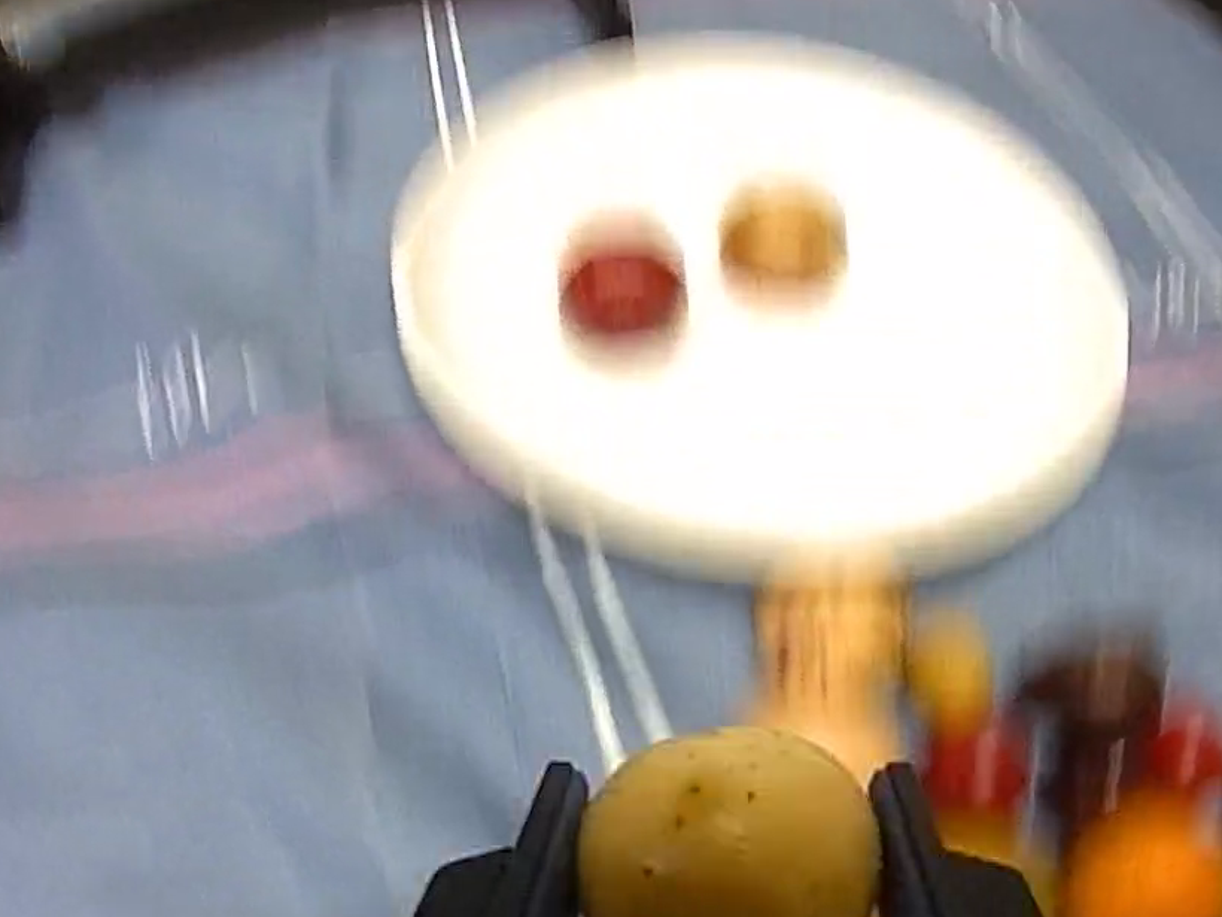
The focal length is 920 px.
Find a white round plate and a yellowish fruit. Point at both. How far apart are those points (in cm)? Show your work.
White round plate: at (485, 379), depth ≈ 28.0 cm
Yellowish fruit: at (786, 237), depth ≈ 29.8 cm
Difference in the image plane ≈ 11.0 cm
Depth difference = 29.8 - 28.0 = 1.8 cm
Straight-line distance = sqrt(difference in the image plane^2 + depth difference^2) = sqrt(11.0^2 + 1.8^2) = 11.1 cm
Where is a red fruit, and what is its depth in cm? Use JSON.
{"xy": [625, 294], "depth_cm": 27.6}
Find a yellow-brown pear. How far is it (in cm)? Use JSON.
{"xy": [729, 886], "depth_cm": 9.4}
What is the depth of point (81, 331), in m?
0.295
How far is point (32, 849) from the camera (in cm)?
19.6
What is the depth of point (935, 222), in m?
0.348
